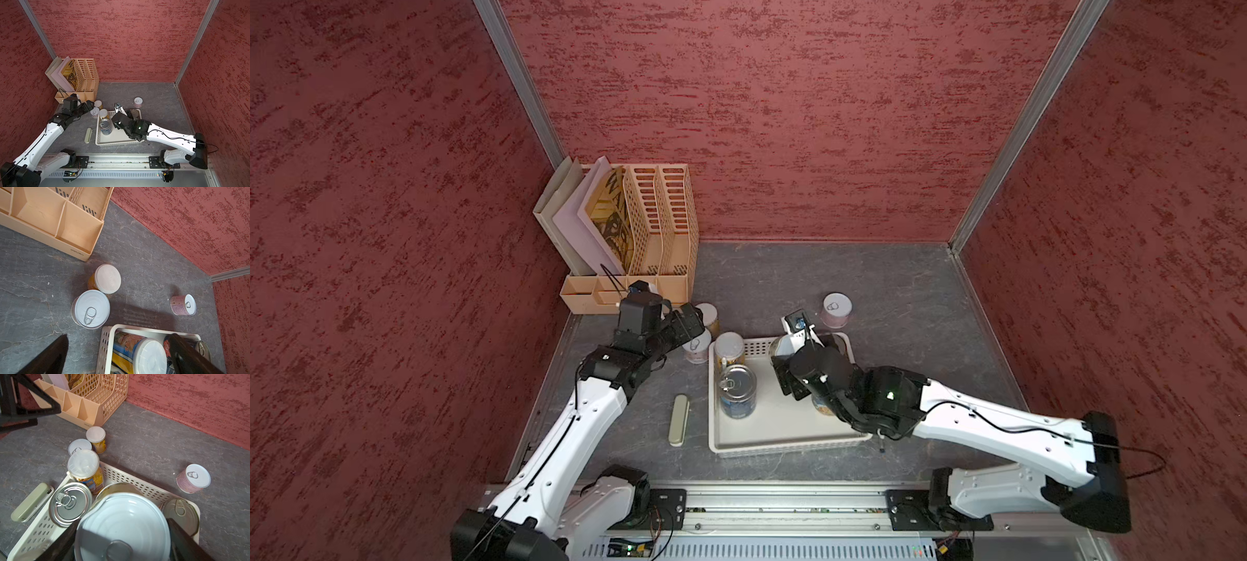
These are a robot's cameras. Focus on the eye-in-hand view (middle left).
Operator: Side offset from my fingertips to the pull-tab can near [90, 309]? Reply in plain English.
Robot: Centering the tool tip on the pull-tab can near [90, 309] calls for a sideways translation of 5.8 centimeters left.
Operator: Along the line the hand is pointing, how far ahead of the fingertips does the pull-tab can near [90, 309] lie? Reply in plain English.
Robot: Projected onto the approach axis, the distance from the fingertips to the pull-tab can near [90, 309] comes to 10.8 centimeters.
